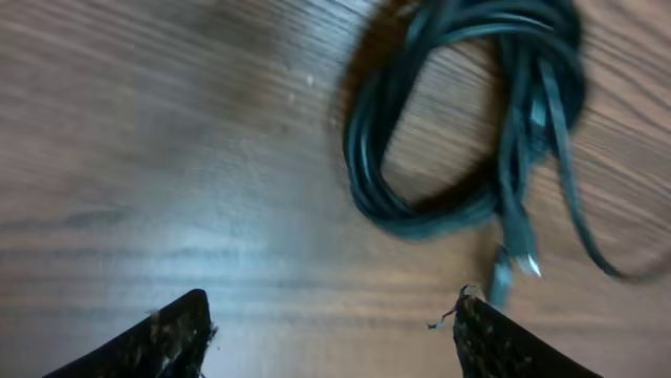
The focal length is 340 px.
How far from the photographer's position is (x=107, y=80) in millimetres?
130

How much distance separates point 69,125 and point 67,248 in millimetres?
57

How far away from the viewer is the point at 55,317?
0.165 m

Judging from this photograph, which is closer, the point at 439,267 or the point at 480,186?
the point at 480,186

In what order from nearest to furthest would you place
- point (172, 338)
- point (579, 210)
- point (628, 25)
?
point (172, 338)
point (628, 25)
point (579, 210)

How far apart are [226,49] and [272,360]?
0.166 meters

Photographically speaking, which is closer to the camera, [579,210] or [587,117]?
[587,117]

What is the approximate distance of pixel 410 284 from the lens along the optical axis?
0.626 feet

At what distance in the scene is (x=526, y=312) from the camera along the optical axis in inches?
8.44

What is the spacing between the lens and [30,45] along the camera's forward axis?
0.122 metres

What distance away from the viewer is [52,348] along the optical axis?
17.1 cm

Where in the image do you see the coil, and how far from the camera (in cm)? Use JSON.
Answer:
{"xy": [461, 116], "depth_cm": 15.8}

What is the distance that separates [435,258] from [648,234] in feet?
0.452

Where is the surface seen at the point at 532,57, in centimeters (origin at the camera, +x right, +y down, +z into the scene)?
(7.5, -5.1, 13.0)

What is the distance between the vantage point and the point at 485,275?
19.7cm

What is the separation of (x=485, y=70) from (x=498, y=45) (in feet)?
0.036

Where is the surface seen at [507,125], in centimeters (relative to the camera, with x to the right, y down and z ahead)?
(7.5, -2.8, 14.8)

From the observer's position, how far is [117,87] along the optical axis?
0.131m
